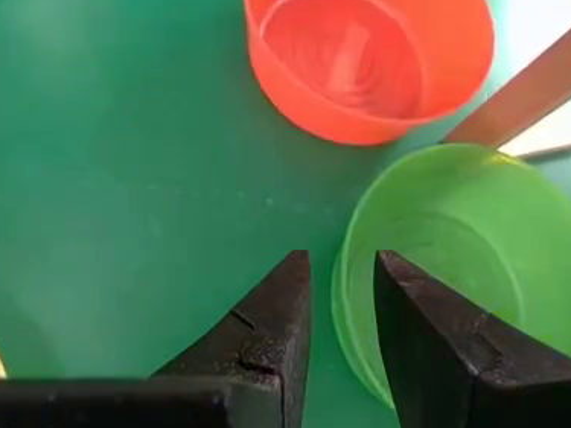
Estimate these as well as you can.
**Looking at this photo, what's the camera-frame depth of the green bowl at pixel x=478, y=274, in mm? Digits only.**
225

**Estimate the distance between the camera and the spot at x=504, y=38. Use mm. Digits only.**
285

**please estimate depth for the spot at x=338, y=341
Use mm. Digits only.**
212

